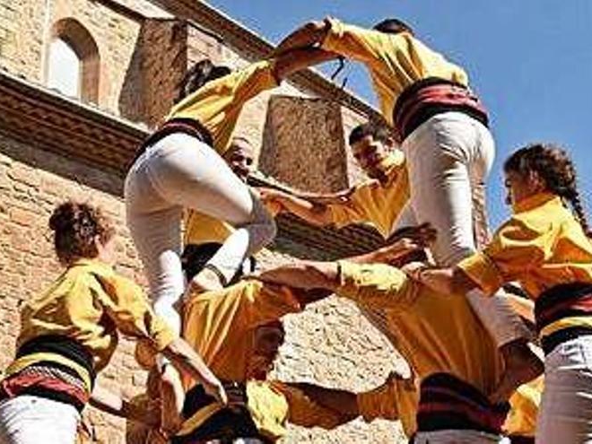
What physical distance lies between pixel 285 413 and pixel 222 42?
13517 millimetres

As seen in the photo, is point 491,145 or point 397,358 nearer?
point 491,145

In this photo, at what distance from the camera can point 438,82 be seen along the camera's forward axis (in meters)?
4.54

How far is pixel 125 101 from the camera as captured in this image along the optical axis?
17.0 metres

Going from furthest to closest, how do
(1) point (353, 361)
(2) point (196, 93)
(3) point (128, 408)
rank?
(1) point (353, 361) > (2) point (196, 93) > (3) point (128, 408)

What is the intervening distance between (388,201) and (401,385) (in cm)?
109

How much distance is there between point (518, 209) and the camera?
13.2 feet

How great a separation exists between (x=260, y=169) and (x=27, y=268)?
807 cm

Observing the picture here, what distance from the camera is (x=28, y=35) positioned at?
14.3 m

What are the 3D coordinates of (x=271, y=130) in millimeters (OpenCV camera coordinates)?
(-431, -1601, 18822)

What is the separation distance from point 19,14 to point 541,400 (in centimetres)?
1144

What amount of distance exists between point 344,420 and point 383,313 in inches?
19.3

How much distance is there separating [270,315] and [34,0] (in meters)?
11.6

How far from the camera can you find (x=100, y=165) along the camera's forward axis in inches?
475

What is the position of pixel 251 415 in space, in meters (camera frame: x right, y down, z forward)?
(-0.17, 0.73, 4.07)

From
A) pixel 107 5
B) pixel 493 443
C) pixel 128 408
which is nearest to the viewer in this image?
pixel 493 443

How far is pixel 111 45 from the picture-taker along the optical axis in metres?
17.1

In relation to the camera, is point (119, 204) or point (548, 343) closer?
point (548, 343)

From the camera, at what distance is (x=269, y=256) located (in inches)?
527

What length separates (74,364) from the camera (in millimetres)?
3846

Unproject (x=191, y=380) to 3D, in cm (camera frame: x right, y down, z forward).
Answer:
(-40, 61, 412)

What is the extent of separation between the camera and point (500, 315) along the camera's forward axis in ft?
12.6

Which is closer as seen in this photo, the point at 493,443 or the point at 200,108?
the point at 493,443
